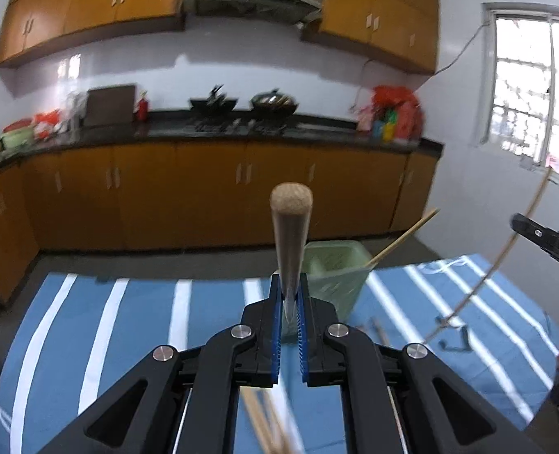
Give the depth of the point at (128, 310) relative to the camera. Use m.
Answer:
It's roughly 0.365 m from the lens.
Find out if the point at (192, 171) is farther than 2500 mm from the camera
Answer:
No.
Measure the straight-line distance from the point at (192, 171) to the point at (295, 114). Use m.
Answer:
Best guess: 0.982 m.
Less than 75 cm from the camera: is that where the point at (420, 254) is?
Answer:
No.
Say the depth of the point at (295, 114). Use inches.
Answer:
Approximately 72.2 in.
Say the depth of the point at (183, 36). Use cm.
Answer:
Roughly 132.3 cm.
